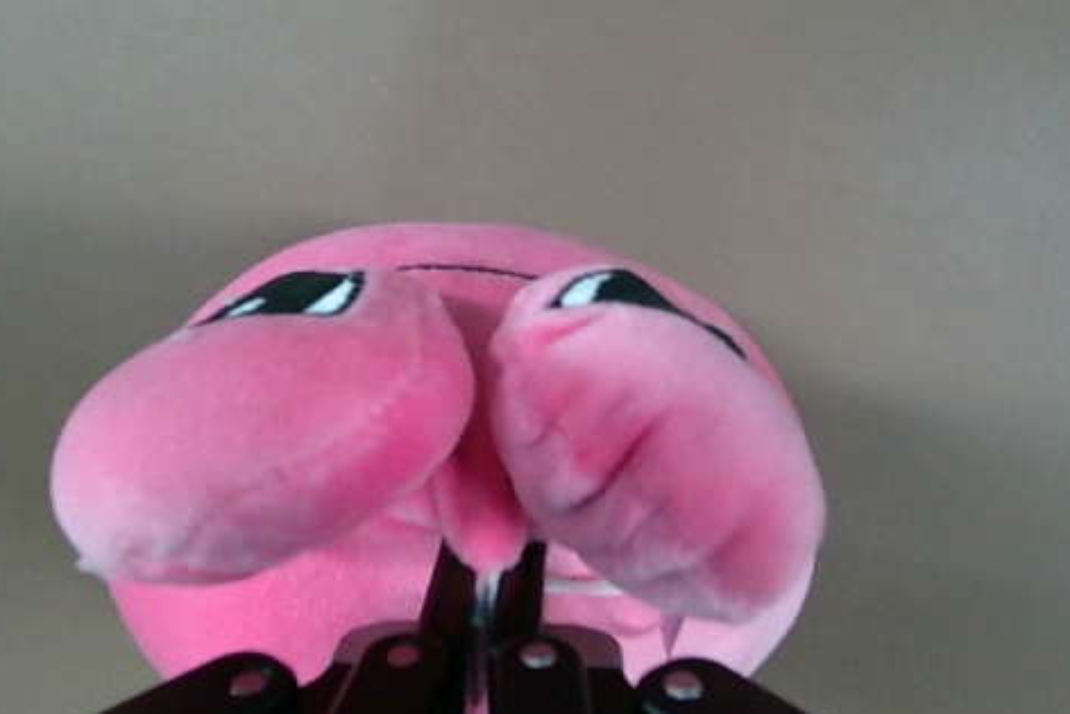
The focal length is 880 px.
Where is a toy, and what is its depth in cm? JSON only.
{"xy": [393, 391], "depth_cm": 14.3}
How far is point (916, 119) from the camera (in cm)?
29.3
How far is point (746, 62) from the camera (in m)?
0.29
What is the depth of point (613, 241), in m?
0.29
